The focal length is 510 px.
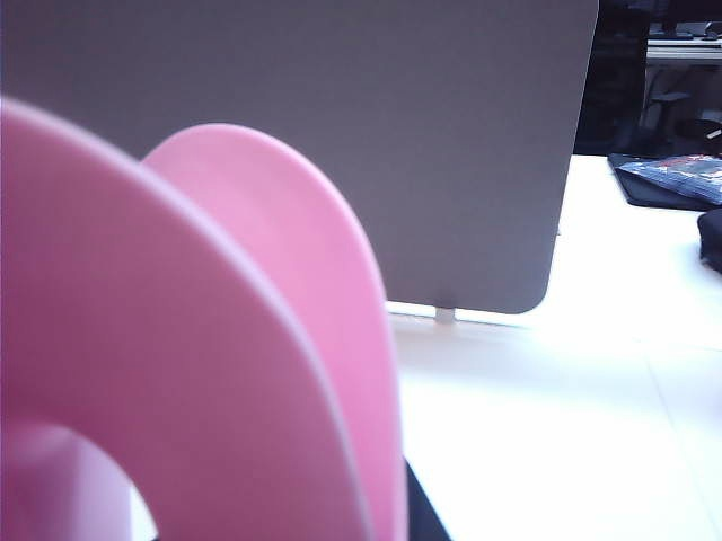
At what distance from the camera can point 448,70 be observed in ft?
1.453

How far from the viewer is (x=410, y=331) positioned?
56.2 cm

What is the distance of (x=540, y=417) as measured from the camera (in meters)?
0.447

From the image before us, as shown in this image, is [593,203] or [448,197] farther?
[593,203]

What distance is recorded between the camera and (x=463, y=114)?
0.458 meters

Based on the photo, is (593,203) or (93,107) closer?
(93,107)

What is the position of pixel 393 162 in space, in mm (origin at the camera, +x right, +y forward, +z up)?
(25, 493, 102)

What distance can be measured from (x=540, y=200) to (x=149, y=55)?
0.395 meters

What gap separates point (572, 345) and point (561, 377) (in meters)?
0.057

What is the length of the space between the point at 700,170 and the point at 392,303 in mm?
677

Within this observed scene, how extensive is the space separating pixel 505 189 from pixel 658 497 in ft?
0.909

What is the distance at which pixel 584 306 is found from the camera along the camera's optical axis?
0.605 m

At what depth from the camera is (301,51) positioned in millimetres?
460

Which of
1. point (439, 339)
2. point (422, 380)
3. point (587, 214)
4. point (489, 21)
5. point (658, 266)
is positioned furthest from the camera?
point (587, 214)

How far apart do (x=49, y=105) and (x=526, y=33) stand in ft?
1.571

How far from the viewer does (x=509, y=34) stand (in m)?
0.421

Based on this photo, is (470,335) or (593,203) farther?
(593,203)

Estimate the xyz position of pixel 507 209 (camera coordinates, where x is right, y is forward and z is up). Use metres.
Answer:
(0.134, 0.493, 0.057)

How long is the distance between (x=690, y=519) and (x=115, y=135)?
2.002ft

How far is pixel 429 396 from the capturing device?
18.59 inches

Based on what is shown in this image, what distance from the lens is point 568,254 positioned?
2.383 ft

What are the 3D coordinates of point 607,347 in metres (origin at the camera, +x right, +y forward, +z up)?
(0.248, 0.533, -0.082)

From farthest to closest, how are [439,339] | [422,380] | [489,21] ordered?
[439,339] → [422,380] → [489,21]
